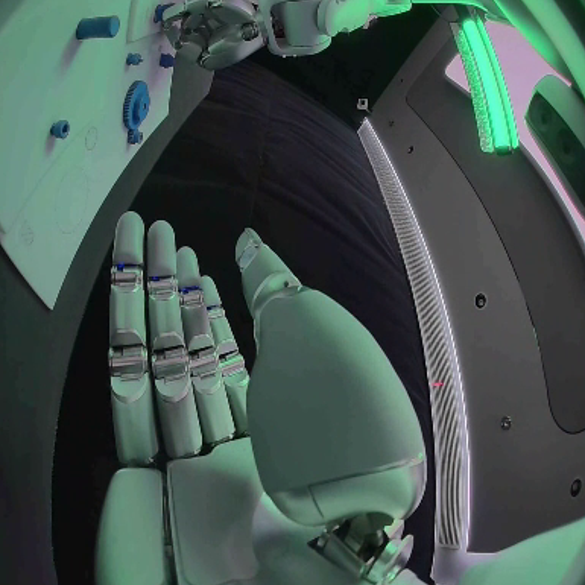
distance camera to the gear at column 137, row 108:
0.7 ft
spatial distance pixel column 289, row 149 to the gear at column 137, row 108:
4.3 ft
camera-to-pixel column 304, row 102 distance:
6.9 ft
dist pixel column 316, row 170 to pixel column 304, row 102:
4.2 ft
pixel column 444, row 382 depth value:
3.6 ft
